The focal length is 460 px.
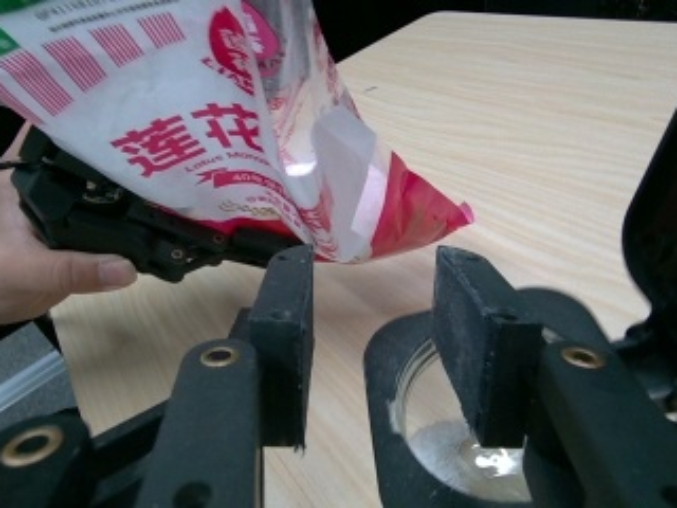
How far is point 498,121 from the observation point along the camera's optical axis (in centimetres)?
39.3

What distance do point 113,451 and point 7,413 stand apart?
4.451 feet

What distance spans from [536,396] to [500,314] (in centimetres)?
1.4

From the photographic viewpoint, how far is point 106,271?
219mm

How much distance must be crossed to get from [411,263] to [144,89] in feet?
0.639

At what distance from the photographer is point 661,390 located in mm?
121

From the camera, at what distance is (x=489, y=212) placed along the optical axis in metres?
0.311

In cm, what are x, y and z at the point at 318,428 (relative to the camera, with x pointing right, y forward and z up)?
(-1.0, 22.8, -8.7)

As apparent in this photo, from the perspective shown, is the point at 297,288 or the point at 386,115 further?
the point at 386,115

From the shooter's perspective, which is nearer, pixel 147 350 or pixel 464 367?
pixel 464 367

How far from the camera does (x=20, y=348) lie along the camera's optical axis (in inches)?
50.41

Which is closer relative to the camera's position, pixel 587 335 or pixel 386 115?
pixel 587 335

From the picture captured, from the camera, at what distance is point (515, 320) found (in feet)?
0.245

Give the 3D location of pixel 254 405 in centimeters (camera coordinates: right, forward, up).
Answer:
(-1.1, 5.9, -2.0)

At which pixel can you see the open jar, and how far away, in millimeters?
[449, 445], 194 millimeters

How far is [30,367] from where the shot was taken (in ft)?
3.972

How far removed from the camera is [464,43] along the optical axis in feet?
1.768

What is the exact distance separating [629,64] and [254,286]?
14.92 inches
